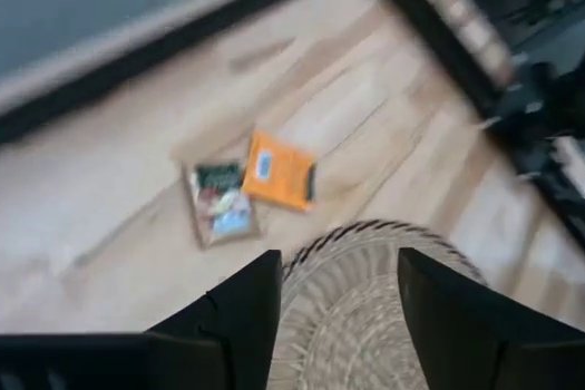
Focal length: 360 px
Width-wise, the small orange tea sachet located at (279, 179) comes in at 71 millimetres.
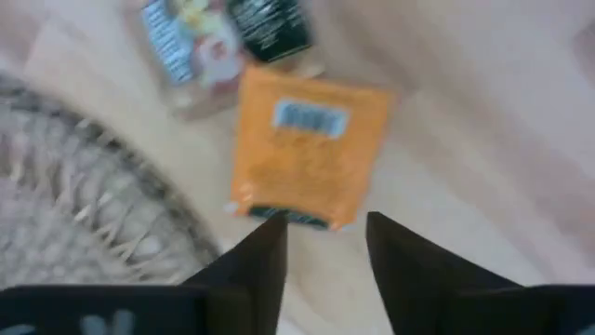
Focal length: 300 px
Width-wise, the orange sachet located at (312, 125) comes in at 66 millimetres.
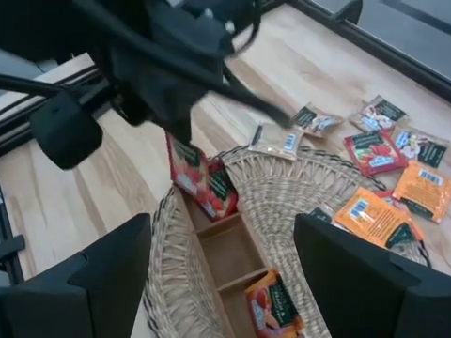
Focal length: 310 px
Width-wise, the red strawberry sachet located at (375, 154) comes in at 67 millimetres.
